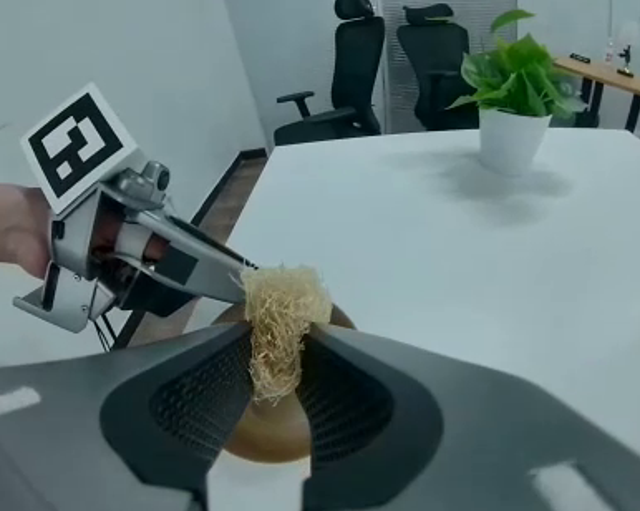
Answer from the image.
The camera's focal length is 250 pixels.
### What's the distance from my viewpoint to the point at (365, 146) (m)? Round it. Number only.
0.44

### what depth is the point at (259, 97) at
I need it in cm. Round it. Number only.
174

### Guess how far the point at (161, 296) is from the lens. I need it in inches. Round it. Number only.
7

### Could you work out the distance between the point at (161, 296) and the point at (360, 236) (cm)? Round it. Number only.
21

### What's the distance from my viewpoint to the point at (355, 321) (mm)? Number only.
224

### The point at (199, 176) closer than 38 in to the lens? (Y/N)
N

